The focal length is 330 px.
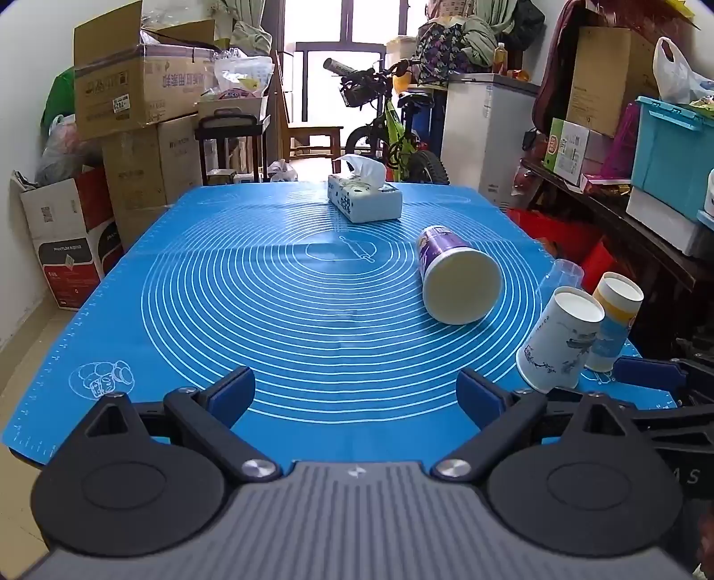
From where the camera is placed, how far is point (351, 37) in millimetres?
2428

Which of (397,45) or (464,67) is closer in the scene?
(464,67)

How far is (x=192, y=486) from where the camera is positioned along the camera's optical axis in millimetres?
51

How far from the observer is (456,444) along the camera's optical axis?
0.217 meters

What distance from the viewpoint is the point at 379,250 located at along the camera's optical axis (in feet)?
1.499

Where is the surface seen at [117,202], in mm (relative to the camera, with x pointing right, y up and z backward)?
(-762, 284, -822)

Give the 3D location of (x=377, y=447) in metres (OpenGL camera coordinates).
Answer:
(0.013, -0.108, -0.216)

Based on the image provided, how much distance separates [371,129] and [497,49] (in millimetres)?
785

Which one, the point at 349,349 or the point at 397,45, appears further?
the point at 397,45

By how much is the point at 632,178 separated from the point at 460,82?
125.4 cm

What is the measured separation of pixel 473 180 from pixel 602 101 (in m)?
0.836

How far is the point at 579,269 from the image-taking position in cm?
34.6

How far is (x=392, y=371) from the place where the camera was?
0.909 ft

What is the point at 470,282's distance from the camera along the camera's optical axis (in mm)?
308

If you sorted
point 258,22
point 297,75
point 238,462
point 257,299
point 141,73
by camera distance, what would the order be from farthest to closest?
point 297,75 → point 258,22 → point 141,73 → point 257,299 → point 238,462

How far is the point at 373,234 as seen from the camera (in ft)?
1.648

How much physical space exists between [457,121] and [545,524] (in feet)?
6.497

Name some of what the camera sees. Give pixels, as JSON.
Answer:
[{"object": "bicycle", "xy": [393, 130]}]
